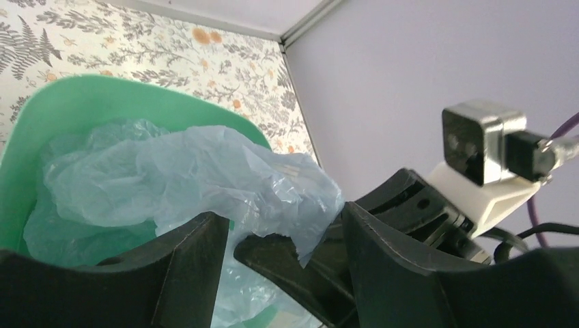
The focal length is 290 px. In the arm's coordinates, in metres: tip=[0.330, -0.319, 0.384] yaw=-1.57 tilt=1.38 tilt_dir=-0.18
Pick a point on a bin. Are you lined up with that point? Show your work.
Bin: pixel (89, 96)
Going straight down, the gripper lands at: (282, 205)
Error right in the picture ~ -0.086 m
Error up in the picture ~ 0.092 m
Picture right, in the arm's axes = (cos(yaw), sin(yaw)) = (cos(-1.57), sin(-1.57)) = (0.001, -1.000)
Picture up, in the arm's axes = (-sin(yaw), cos(yaw)) = (1.000, 0.001)
Move = error right * picture right + error up * picture up = -0.086 * (0.001, -1.000) + 0.092 * (1.000, 0.001) = (0.092, 0.086) m
New position = tip + move = (0.330, -0.319) + (0.092, 0.086) = (0.422, -0.233) m
Length of the move = sqrt(0.092**2 + 0.086**2) = 0.126 m
Lined up (within 0.02 m)? 0.126 >= 0.02, so no
